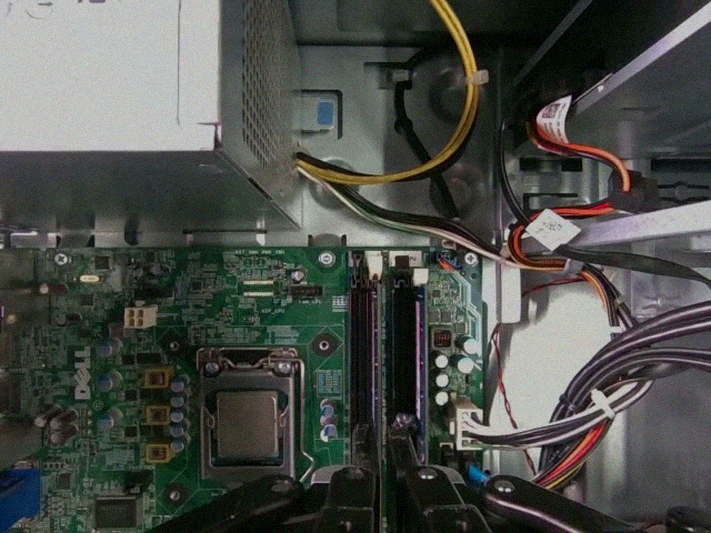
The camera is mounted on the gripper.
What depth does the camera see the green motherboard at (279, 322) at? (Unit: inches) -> ~9 in.
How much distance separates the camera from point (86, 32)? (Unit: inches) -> ~3 in.
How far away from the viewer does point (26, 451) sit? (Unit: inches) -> ~8 in.
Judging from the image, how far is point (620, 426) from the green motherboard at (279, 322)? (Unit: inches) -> ~8 in.
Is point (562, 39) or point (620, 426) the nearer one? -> Point (562, 39).
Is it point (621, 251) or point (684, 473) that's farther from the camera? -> Point (684, 473).
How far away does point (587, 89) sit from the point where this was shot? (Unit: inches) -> ~6 in.
